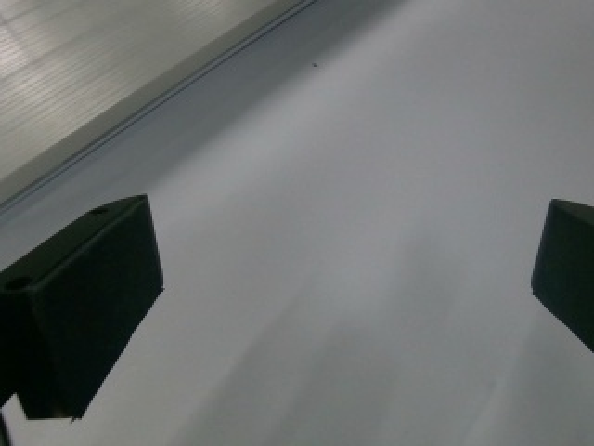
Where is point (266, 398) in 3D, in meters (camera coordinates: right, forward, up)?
(-0.009, 0.127, -0.055)

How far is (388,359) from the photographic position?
130mm

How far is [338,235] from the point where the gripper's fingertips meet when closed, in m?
0.048

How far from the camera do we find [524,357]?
126 mm

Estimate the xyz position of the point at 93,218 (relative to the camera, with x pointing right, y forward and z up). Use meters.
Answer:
(-0.041, 0.083, 0.001)

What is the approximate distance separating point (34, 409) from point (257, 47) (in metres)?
0.214

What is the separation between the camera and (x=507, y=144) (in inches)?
7.00

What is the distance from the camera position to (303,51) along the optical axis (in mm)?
230

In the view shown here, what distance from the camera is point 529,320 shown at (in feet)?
0.434

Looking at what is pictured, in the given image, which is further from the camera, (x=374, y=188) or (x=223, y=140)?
(x=223, y=140)

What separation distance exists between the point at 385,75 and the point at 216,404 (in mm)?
175

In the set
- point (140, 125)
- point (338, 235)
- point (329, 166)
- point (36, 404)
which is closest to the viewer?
point (36, 404)

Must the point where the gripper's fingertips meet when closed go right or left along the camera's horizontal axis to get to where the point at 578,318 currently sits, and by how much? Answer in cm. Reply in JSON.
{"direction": "right", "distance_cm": 4.3}

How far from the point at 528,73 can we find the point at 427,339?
0.157 m

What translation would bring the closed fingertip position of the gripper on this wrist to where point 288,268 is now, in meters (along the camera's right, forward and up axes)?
(-0.019, 0.042, -0.015)

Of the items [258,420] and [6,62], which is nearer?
[258,420]

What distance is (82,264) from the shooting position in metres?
0.070

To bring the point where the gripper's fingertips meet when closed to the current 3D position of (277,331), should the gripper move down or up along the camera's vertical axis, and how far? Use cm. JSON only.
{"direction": "down", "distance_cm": 3.5}

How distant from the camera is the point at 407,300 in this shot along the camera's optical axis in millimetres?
141

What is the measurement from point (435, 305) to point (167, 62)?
17.3cm

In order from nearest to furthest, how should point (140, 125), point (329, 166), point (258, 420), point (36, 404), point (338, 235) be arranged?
point (36, 404) → point (258, 420) → point (338, 235) → point (329, 166) → point (140, 125)

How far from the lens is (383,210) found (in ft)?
0.535

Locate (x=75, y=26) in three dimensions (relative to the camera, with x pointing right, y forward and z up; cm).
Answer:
(-12.6, 23.6, 11.2)

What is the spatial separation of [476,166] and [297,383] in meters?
0.117

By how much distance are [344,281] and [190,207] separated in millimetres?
73

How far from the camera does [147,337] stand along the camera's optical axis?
5.61 inches

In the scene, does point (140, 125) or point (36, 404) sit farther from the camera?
point (140, 125)
